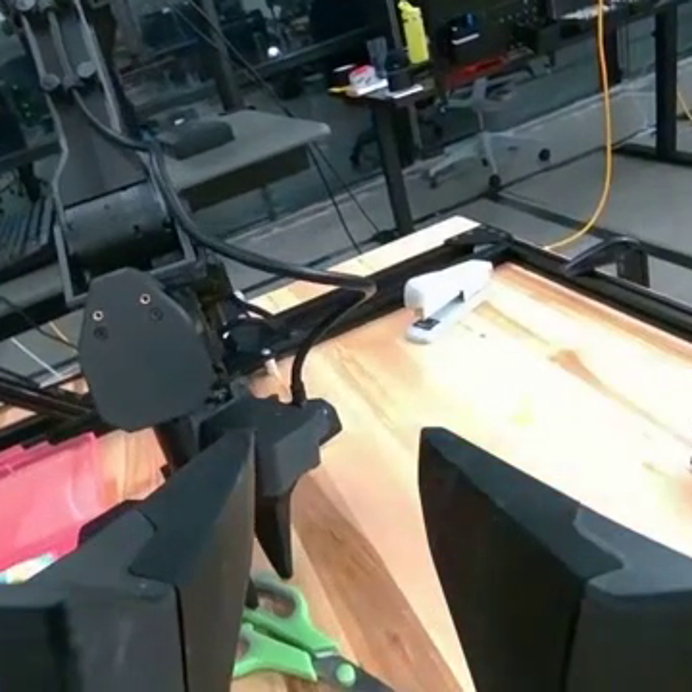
relative position of the scissors @ (287, 646) wrt fingertips in gripper coords
(in millimeters) Answer in a sentence.
In gripper coordinates, the offset from the fingertips to the scissors @ (287, 646) is 9 millimetres to the left, 249 millimetres down and 194 millimetres forward.
